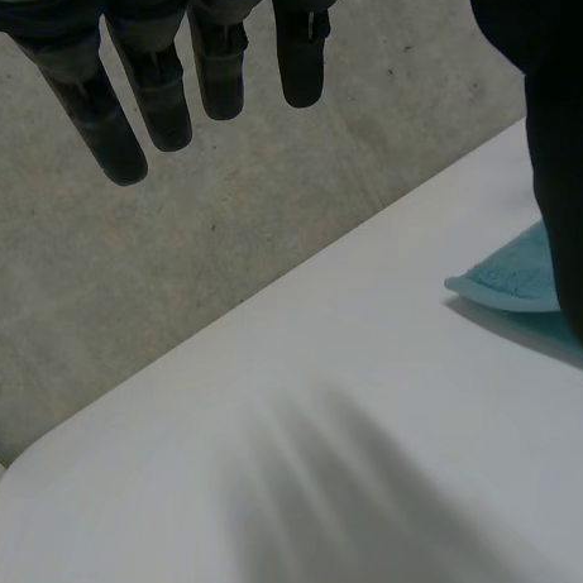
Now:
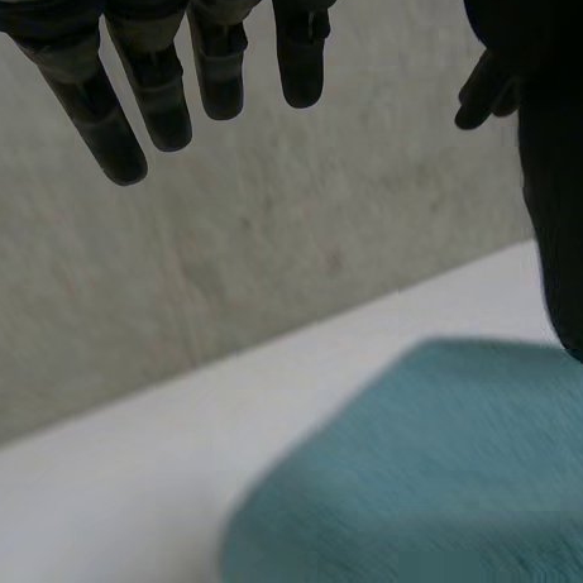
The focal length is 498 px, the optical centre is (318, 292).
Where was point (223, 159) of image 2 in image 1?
[360, 18]
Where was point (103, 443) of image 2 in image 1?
[330, 271]
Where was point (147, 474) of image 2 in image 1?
[381, 274]
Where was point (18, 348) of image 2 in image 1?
[244, 218]
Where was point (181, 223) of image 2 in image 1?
[338, 87]
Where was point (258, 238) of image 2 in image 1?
[404, 84]
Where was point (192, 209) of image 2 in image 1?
[344, 71]
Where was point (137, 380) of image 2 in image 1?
[333, 228]
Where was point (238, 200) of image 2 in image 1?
[380, 53]
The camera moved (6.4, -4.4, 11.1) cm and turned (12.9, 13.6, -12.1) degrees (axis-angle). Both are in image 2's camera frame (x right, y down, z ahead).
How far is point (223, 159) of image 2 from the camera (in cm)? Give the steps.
In image 1: (360, 18)
Lens distortion: small
Corrected for the turn = (360, 18) rotated by (-12.9, -13.6, 12.1) degrees = (284, 152)
Shift in x = 284 - 223 = 61 px
Pixels from centre = 284 - 318 = -34 px
Depth = (focal length · move right - pixels from centre · move ahead) / shift = (498 · 6.4 - (-34) · 11.1) / 61 = (3187.2 - (-377.4)) / 61 = 3564.6 / 61 = 58.4 cm
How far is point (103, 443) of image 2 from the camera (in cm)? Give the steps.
In image 1: (330, 271)
Lens distortion: small
Corrected for the turn = (330, 271) rotated by (-12.9, -13.6, 12.1) degrees = (202, 375)
Shift in x = 202 - 103 = 99 px
Pixels from centre = 202 - 318 = -116 px
Depth = (focal length · move right - pixels from centre · move ahead) / shift = (498 · 6.4 - (-116) · 11.1) / 99 = (3187.2 - (-1287.6)) / 99 = 4474.8 / 99 = 45.2 cm
